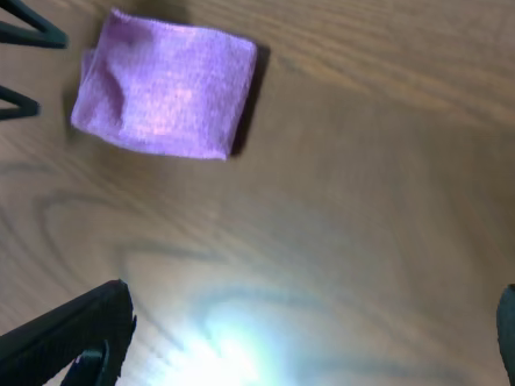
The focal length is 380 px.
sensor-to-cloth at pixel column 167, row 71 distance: 33 centimetres.
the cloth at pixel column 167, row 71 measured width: 15 centimetres.
